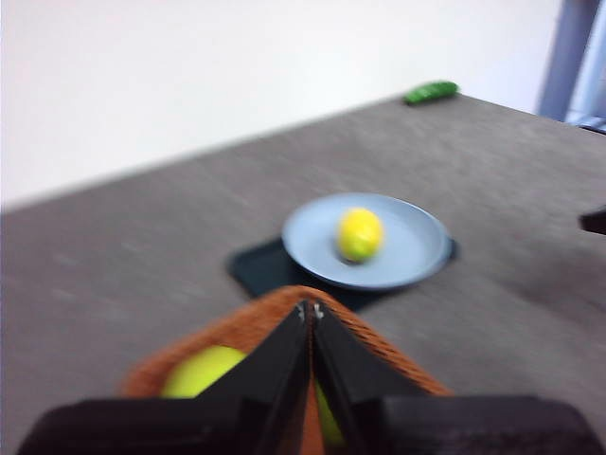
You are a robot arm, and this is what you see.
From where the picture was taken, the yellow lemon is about 51.3 cm away.
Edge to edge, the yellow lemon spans 5.7 cm.
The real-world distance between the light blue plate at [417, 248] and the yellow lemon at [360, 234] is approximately 9.2 cm.
